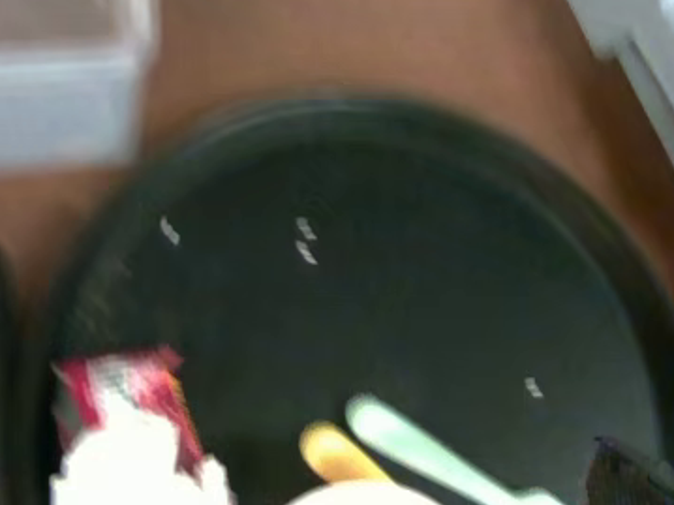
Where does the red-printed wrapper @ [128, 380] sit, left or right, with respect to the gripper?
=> left
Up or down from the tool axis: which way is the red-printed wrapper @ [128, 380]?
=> down
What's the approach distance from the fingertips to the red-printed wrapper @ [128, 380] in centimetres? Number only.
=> 15.8
